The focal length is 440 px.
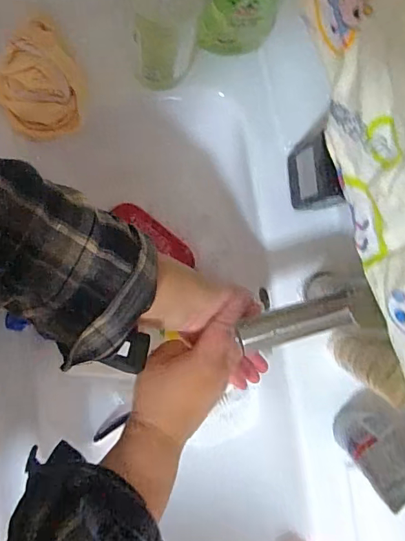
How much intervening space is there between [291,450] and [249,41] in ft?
1.626

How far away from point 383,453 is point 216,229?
1.013ft

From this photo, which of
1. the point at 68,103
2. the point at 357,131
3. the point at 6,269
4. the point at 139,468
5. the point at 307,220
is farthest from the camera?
the point at 307,220

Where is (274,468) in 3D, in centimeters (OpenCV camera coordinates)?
(7.6, 22.9, 59.1)

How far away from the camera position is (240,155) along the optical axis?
56.3 cm

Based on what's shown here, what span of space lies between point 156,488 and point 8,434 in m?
0.215

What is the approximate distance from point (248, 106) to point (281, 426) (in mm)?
400

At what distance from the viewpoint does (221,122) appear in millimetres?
550

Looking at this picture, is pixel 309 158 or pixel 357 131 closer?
pixel 357 131

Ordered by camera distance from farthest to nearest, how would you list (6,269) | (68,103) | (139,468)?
1. (68,103)
2. (139,468)
3. (6,269)

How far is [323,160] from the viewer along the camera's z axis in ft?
1.527

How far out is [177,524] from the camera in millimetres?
557

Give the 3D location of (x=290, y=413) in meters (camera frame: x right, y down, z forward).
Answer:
(0.100, 0.171, 0.612)

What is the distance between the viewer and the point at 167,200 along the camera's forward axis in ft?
2.084

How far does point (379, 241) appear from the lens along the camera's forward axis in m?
0.256

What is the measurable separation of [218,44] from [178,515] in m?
0.564

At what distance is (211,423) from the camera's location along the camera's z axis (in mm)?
629

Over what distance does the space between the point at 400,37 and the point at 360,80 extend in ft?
0.109

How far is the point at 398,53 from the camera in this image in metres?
0.205

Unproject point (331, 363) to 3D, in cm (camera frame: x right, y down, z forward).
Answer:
(15.1, 10.8, 61.4)

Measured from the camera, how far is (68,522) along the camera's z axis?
327mm

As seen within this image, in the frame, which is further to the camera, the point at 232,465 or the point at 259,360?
the point at 232,465

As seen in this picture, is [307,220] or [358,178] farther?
[307,220]
